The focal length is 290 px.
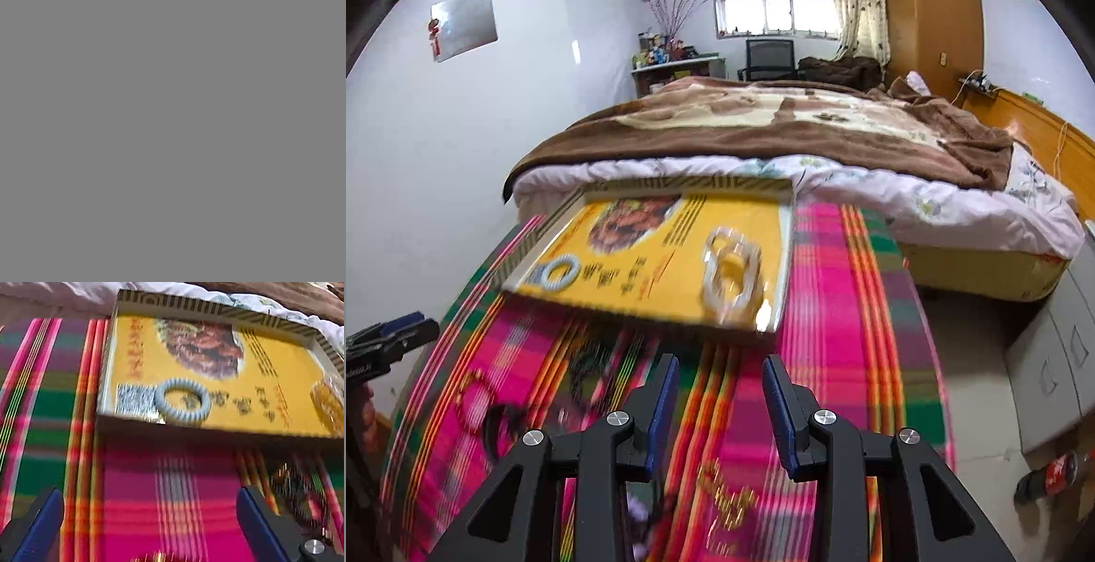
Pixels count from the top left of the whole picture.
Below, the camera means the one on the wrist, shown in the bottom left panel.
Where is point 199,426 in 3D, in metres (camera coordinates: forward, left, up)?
(0.220, -0.021, -0.003)

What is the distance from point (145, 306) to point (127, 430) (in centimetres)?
22.6

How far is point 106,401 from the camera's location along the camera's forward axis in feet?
0.853

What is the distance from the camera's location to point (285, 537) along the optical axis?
0.083 meters

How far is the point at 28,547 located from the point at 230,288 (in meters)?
0.728

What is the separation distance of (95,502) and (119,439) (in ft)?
0.187

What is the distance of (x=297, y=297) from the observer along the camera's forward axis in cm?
82.3

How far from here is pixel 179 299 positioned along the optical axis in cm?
37.4

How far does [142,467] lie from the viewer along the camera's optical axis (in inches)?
8.86

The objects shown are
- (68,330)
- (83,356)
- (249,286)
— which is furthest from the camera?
(249,286)

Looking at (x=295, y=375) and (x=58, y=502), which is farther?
(x=295, y=375)

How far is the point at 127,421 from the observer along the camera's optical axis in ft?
0.695

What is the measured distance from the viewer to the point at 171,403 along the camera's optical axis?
274 mm

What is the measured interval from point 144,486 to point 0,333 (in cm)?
26.2

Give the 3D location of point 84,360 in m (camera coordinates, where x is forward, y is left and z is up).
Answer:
(0.295, 0.095, 0.067)

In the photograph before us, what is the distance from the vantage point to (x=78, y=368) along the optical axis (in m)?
0.284

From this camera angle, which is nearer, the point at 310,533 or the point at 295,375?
the point at 310,533
